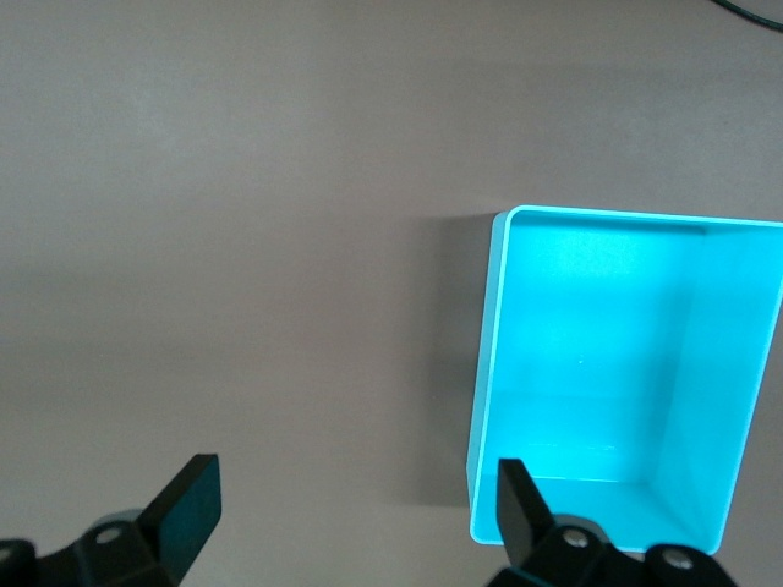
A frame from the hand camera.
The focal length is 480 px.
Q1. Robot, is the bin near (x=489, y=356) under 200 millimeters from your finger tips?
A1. No

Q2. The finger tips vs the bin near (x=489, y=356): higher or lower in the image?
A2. Lower

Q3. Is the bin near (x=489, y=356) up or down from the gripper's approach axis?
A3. Down

